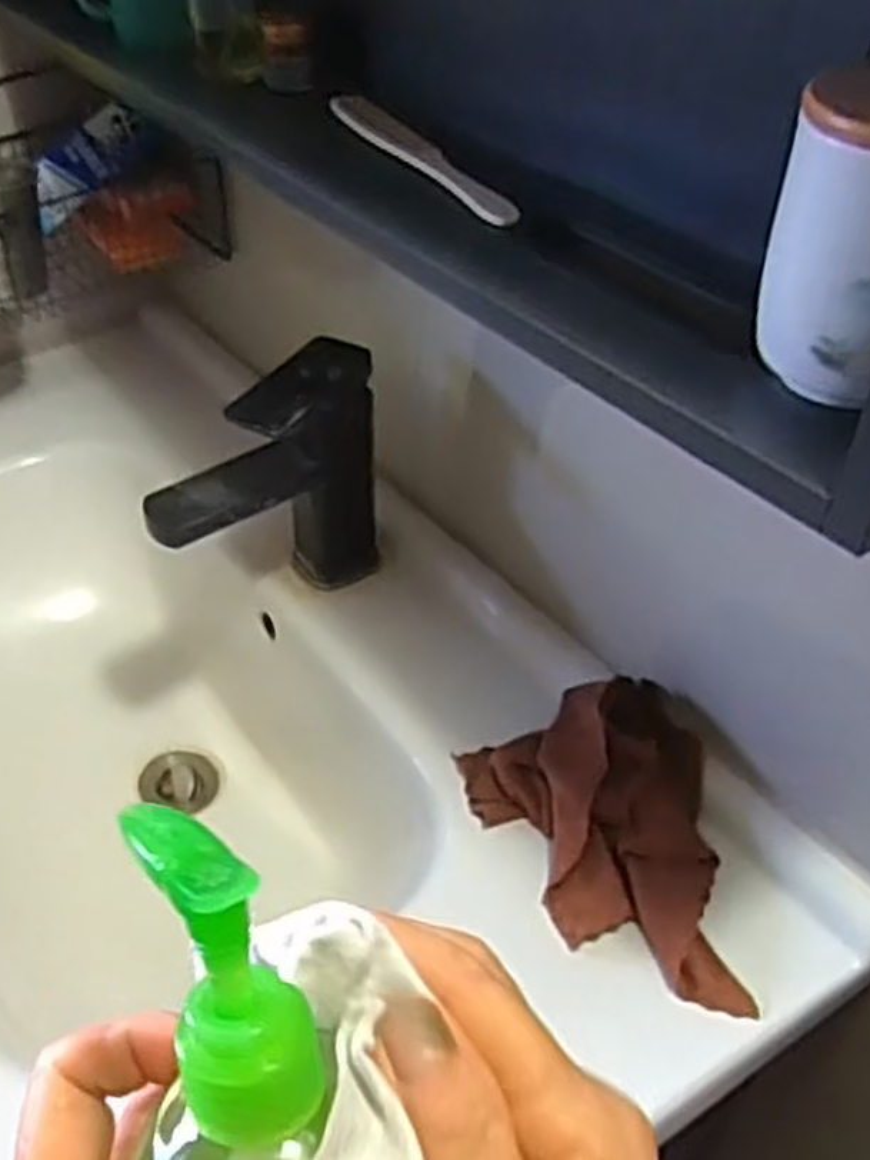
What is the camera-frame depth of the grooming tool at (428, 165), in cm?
56.2
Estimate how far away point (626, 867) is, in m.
0.555
